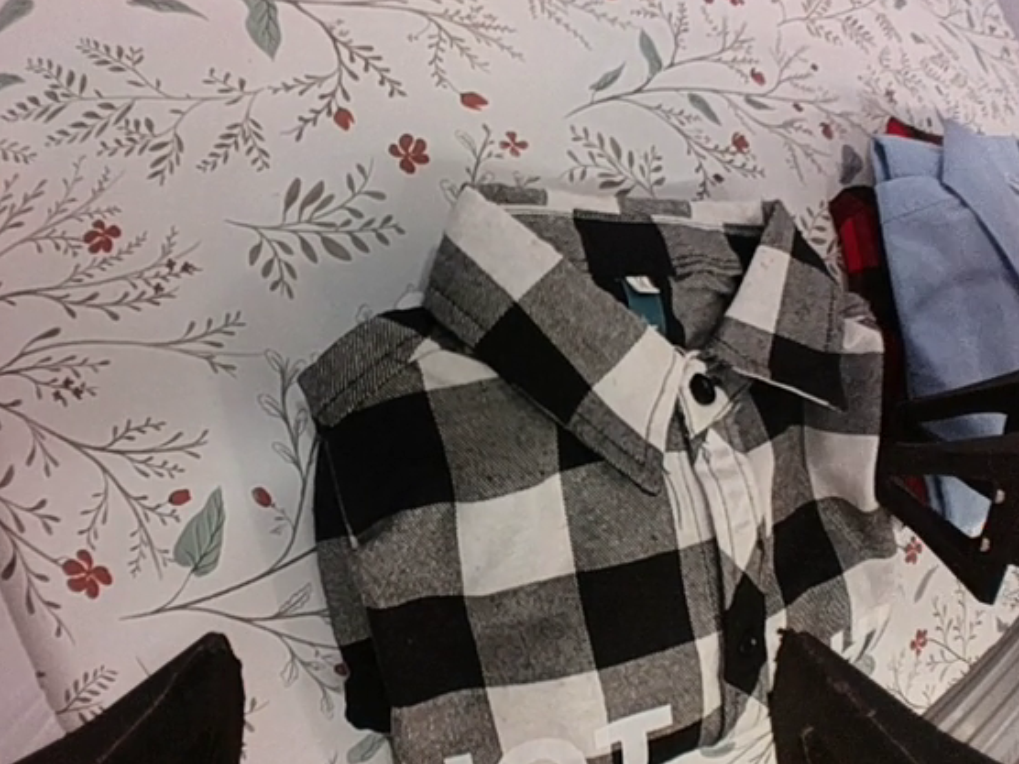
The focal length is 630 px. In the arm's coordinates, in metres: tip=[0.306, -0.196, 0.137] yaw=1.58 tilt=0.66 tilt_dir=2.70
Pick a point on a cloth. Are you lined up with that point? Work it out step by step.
Cloth: at (957, 198)
Going straight down, the gripper lands at: (408, 569)
Offset right in the image ≈ 0.285 m
Offset up in the image ≈ 0.163 m
Image right, in the arm's axes = (cos(yaw), sin(yaw)) = (cos(1.58), sin(1.58)) = (-0.009, 1.000)
Image up, in the arm's axes = (-sin(yaw), cos(yaw)) = (-1.000, -0.009)
Move = offset right × image right + offset up × image up = 0.285 × (-0.009, 1.000) + 0.163 × (-1.000, -0.009) = (-0.166, 0.284) m
Target = tip + move = (0.306, -0.196) + (-0.166, 0.284) = (0.140, 0.088) m
Length of the move = √((-0.166)² + 0.284²) = 0.329 m
Lined up (within 0.02 m)? 0.329 ≥ 0.02, so no
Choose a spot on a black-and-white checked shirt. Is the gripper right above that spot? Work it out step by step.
Black-and-white checked shirt: at (581, 506)
Going straight down, the gripper lands at: (408, 569)
Offset right in the image ≈ 0.055 m
Offset up in the image ≈ 0.019 m
Image right, in the arm's axes = (cos(yaw), sin(yaw)) = (cos(1.58), sin(1.58)) = (-0.009, 1.000)
Image up, in the arm's axes = (-sin(yaw), cos(yaw)) = (-1.000, -0.009)
Move = offset right × image right + offset up × image up = 0.055 × (-0.009, 1.000) + 0.019 × (-1.000, -0.009) = (-0.019, 0.055) m
Target = tip + move = (0.306, -0.196) + (-0.019, 0.055) = (0.287, -0.141) m
Length of the move = √((-0.019)² + 0.055²) = 0.058 m
Lined up (within 0.02 m)? 0.058 ≥ 0.02, so no
